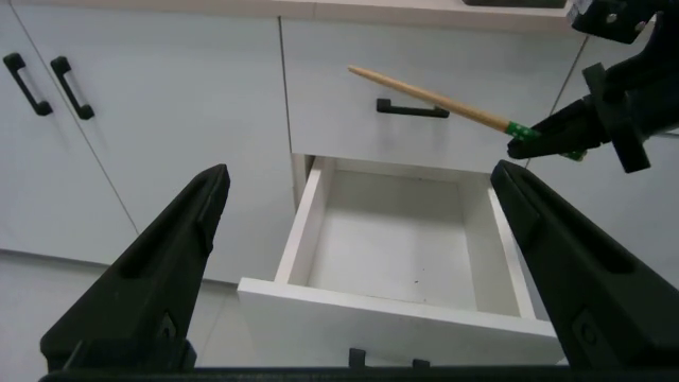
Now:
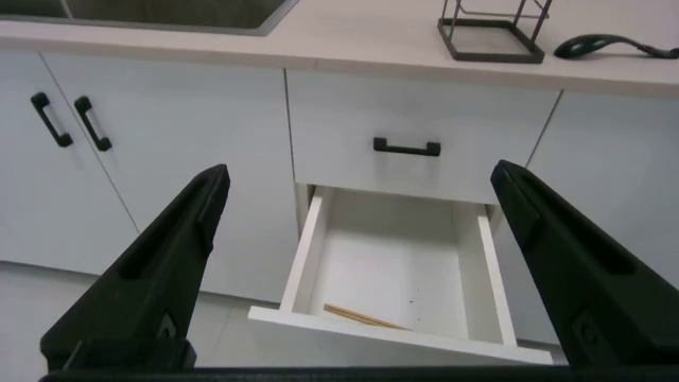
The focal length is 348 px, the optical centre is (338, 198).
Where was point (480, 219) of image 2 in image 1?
[490, 192]
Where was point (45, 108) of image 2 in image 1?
[20, 72]
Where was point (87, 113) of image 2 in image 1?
[66, 75]
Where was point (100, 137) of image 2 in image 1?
[81, 104]
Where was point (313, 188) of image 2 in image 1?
[311, 159]
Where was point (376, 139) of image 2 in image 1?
[379, 100]
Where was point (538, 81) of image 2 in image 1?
[559, 26]
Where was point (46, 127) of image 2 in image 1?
[22, 94]
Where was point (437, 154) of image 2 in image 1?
[446, 116]
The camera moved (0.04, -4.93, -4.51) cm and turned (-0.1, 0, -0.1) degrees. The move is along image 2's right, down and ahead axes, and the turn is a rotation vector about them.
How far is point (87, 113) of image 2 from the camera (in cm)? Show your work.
In image 1: (66, 75)
Lens distortion: small
Without the rotation = (66, 75) rotated by (0.1, 0, 0.1) degrees = (66, 74)
Disparity in y = 74 − 113 = -39 px
Pixels from centre = 74 − 198 = -124 px
Depth = (focal length × move down − pixels from centre × move ahead) / disparity = (348 × (-4.93) − (-124) × (-4.51)) / (-39) = (-1715.64 − 559.24) / (-39) = -2274.88 / (-39) = 58.3 cm
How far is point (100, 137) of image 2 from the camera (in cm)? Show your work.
In image 1: (81, 104)
Lens distortion: small
Without the rotation = (81, 104) rotated by (0.1, 0, 0.1) degrees = (81, 103)
Disparity in y = 103 − 137 = -34 px
Pixels from centre = 103 − 198 = -95 px
Depth = (focal length × move down − pixels from centre × move ahead) / disparity = (348 × (-4.93) − (-95) × (-4.51)) / (-34) = (-1715.64 − 428.45) / (-34) = -2144.09 / (-34) = 63.1 cm
